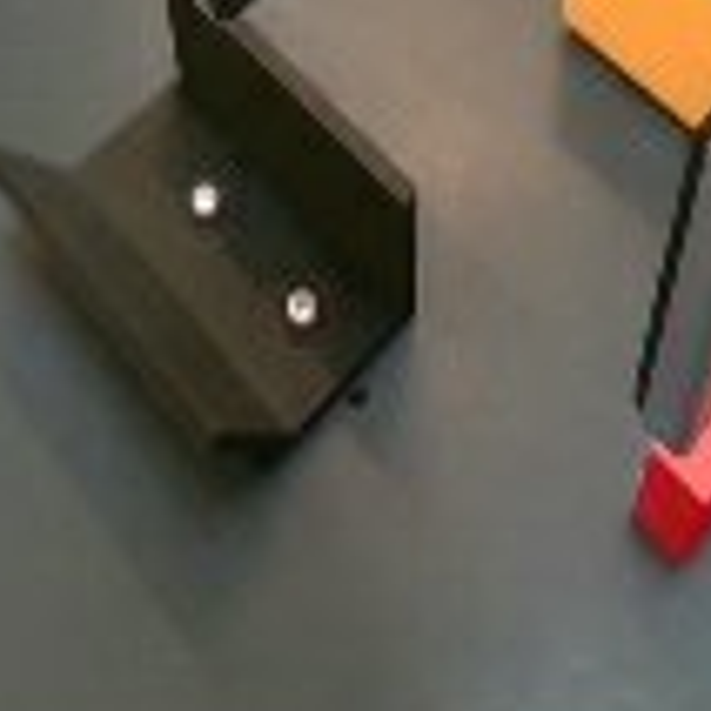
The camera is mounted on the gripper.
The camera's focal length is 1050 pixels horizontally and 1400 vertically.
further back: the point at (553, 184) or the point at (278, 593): point at (553, 184)
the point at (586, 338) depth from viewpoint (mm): 354
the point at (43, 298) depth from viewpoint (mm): 367
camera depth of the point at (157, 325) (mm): 330
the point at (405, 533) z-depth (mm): 325
